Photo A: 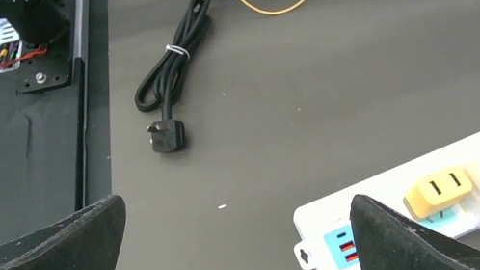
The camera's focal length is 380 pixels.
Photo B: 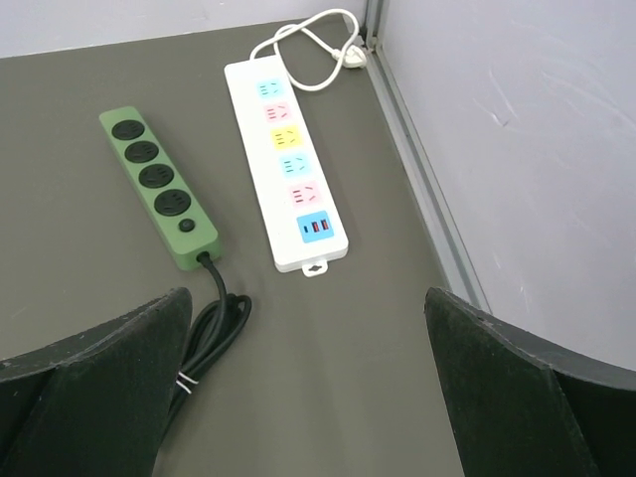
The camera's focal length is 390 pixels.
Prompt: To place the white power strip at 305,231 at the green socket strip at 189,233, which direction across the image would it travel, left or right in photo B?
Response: Left.

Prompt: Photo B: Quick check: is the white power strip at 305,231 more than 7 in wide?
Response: No.

